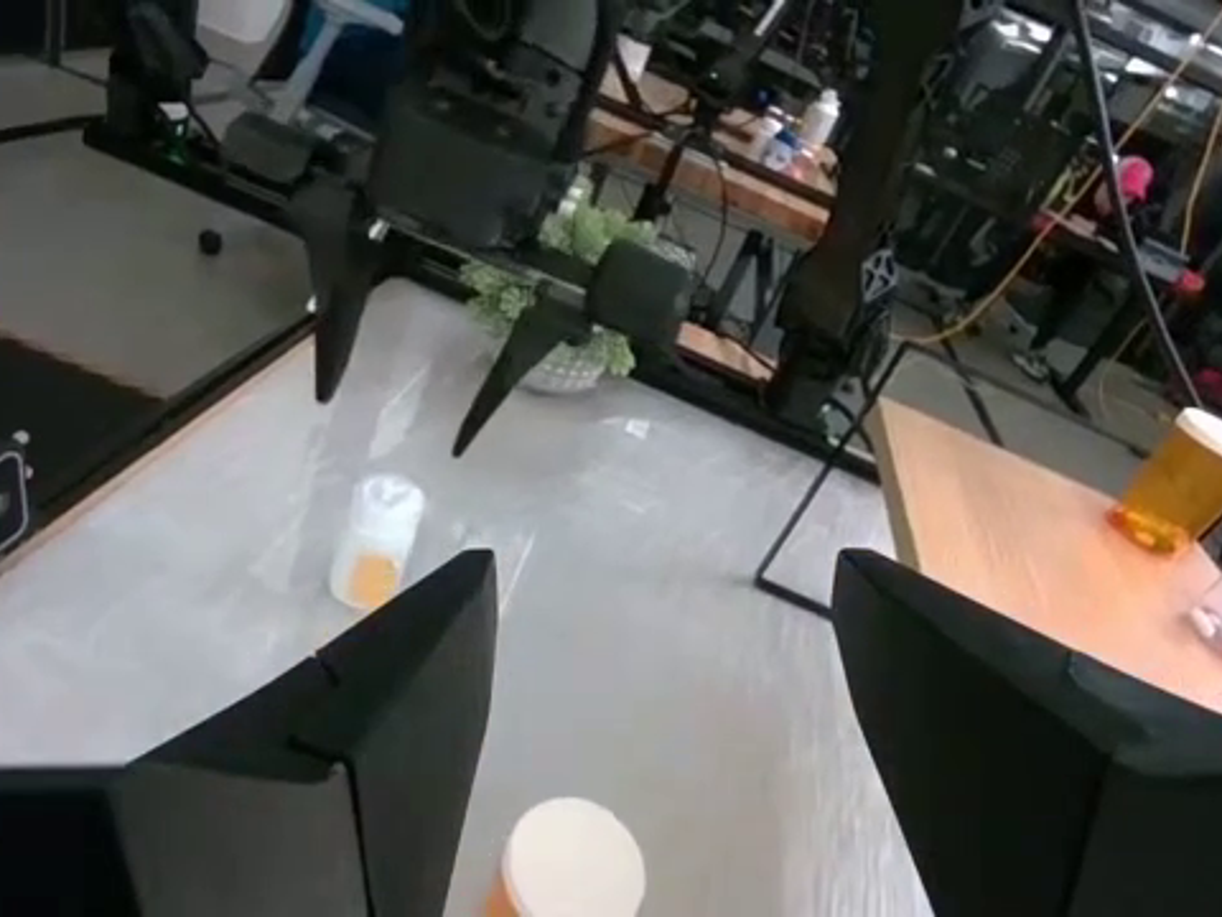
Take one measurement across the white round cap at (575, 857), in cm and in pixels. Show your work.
Actual size ≈ 4.4 cm
Opposite edges: (505, 857), (640, 857)
Apparent size = 640 - 505 = 135 px
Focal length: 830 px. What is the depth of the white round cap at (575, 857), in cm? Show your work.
Distance = focal length · actual size / apparent size = 830 · 4.4 / 135 = 27.1 cm
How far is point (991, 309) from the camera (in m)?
4.23
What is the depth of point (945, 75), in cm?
50.5
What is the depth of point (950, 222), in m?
3.90
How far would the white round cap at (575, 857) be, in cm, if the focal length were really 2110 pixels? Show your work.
Distance = focal length · actual size / apparent size = 2110 · 4.4 / 135 = 68.8 cm
